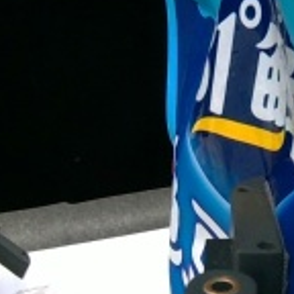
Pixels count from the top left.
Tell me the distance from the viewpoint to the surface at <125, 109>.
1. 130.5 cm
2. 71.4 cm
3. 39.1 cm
1
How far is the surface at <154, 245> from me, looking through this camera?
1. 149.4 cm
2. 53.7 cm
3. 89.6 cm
2
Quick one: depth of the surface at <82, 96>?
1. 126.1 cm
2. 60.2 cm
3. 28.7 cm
1
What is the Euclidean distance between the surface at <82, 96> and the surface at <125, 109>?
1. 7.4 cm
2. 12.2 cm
2
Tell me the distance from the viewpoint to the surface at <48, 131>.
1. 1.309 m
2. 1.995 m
1
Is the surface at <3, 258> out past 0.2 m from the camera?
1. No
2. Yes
2
